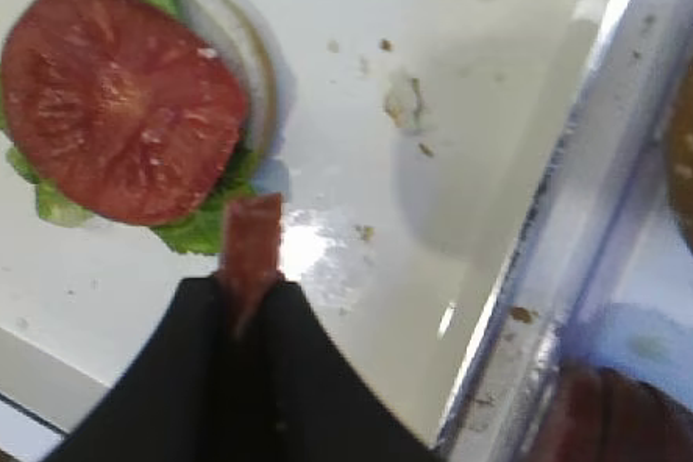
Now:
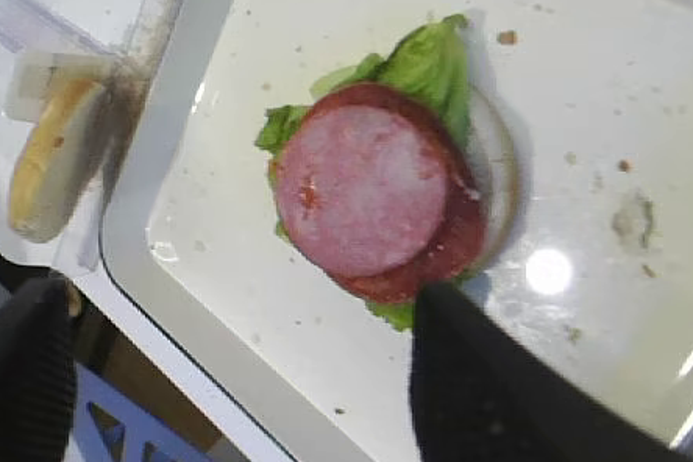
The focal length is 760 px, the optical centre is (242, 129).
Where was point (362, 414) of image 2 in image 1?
hidden
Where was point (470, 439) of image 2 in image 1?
on the gripper
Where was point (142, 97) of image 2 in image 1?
out of view
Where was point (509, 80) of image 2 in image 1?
out of view
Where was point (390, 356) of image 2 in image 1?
hidden
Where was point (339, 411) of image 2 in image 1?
hidden
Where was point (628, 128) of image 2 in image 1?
[385, 5]
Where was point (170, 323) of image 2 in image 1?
out of view
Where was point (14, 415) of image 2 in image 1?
on the gripper
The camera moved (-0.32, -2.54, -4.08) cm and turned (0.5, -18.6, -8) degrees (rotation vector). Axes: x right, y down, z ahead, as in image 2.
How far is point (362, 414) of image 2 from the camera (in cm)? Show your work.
Same point in image 1: hidden, so can't triangulate
Depth by eye ≈ 32.4 cm
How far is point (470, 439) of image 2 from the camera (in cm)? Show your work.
Same point in image 1: it moves with the camera, so can't triangulate
Depth by eye ≈ 9.4 cm
